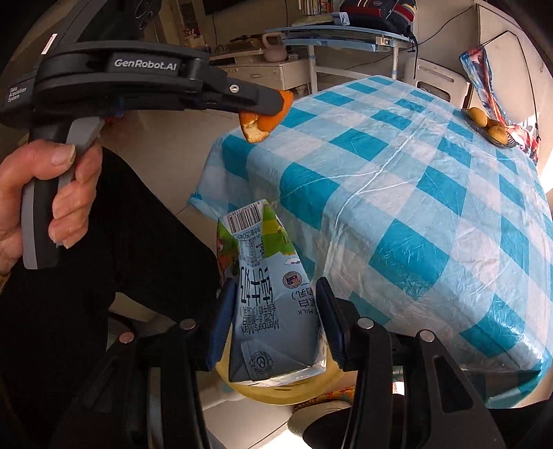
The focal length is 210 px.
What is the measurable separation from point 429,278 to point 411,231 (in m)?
0.040

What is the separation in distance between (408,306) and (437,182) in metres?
0.130

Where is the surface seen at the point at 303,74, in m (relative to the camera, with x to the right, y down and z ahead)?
(0.203, -1.174, 1.264)

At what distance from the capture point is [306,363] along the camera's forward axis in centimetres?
8.0

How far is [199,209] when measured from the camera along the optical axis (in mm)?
336

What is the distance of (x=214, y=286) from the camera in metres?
0.428

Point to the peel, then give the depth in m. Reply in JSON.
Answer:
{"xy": [261, 124], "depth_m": 0.131}

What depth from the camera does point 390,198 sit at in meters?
0.164

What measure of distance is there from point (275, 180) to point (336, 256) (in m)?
0.096

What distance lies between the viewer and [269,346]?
8.7 centimetres

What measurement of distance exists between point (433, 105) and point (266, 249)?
1.572 feet

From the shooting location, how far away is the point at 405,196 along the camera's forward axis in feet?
0.542

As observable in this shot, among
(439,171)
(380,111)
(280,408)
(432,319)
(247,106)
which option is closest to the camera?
(247,106)

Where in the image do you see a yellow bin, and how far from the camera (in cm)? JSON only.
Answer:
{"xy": [277, 390], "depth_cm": 27.3}

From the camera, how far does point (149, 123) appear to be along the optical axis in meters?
1.750

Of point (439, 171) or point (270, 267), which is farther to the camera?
point (439, 171)

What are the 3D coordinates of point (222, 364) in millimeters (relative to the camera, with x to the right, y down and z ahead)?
(-78, 192, 256)

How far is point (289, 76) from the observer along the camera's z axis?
122.8 cm

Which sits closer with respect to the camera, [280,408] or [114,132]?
[280,408]
